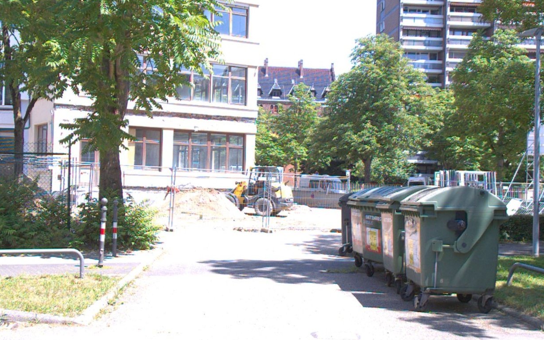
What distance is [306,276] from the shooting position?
11.7 m

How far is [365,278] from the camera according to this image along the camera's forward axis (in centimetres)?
1174

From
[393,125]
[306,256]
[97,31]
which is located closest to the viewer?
[97,31]

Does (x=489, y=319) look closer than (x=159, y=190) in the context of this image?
Yes

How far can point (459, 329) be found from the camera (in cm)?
746

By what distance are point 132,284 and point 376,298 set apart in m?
3.32

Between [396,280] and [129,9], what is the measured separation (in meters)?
6.83

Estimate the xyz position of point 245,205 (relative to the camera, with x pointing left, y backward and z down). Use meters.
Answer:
(1.42, -38.41, 1.82)

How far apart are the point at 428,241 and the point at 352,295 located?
61.2 inches

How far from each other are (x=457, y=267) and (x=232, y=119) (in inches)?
1502

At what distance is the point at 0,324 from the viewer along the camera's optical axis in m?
6.83

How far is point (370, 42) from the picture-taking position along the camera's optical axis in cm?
5579

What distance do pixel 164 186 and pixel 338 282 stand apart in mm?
33254

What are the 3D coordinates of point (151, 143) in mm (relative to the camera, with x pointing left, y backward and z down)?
(7346, -43476, -1530)

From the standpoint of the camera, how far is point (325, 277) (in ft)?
38.5

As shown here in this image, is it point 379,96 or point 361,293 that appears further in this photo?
point 379,96

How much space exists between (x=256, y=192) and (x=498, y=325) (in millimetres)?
29709

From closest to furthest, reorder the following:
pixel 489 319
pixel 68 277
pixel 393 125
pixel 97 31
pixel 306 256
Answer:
pixel 489 319, pixel 68 277, pixel 97 31, pixel 306 256, pixel 393 125

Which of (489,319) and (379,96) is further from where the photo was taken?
(379,96)

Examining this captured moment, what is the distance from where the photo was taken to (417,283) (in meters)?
9.49

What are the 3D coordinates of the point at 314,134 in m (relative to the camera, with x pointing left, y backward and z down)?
(-3.38, -57.05, -2.66)

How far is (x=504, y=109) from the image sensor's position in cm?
1908

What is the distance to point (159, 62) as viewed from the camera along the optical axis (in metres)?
12.4
